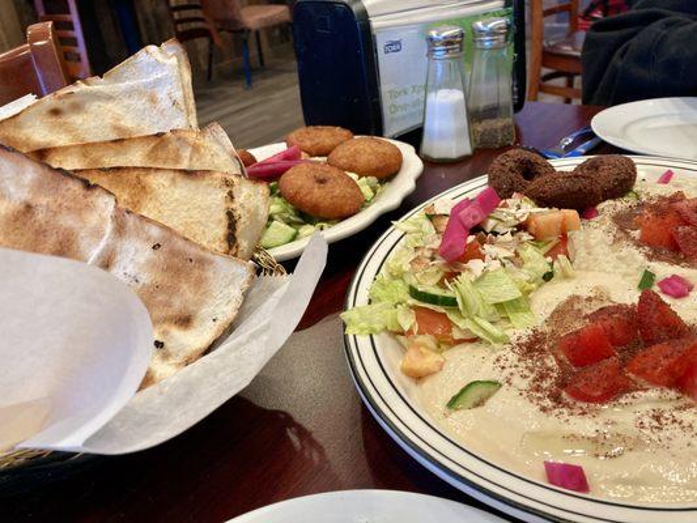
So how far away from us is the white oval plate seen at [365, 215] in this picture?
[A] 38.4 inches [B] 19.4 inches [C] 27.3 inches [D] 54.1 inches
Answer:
[C]
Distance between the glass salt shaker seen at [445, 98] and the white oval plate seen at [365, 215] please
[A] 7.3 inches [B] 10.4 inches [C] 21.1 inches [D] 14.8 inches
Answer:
[A]
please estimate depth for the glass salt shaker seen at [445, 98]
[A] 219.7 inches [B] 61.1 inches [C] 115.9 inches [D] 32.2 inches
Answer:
[D]
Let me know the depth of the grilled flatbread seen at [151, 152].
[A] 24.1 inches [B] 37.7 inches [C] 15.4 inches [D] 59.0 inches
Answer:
[A]
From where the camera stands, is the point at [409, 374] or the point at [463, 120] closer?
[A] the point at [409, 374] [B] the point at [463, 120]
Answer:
[A]
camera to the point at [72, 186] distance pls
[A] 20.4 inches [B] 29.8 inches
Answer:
[A]
